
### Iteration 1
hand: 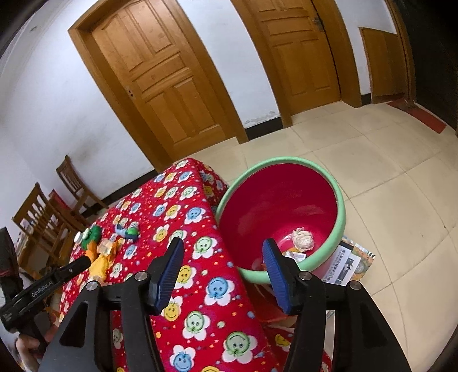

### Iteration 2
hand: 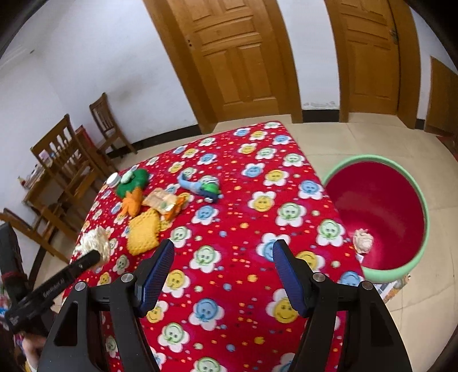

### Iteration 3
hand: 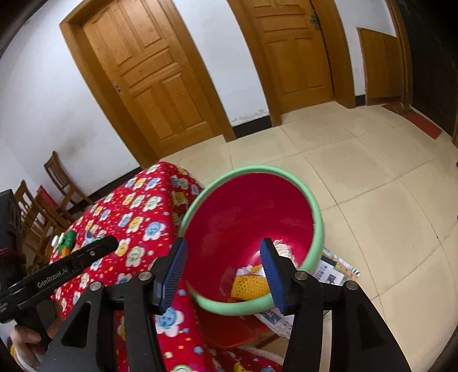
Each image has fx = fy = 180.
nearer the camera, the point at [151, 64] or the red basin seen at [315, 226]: the red basin seen at [315, 226]
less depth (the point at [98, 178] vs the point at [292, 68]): the point at [292, 68]
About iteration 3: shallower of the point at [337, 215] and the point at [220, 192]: the point at [220, 192]
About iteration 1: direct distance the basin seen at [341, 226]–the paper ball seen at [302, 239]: 22.9 cm
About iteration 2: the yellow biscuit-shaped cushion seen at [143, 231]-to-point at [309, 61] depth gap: 67.1 cm
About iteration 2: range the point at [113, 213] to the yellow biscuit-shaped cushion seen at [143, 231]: 16.4 cm
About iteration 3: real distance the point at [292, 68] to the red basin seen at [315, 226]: 171.7 cm
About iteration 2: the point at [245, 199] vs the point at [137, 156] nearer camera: the point at [245, 199]
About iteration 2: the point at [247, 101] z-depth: 153.4 cm
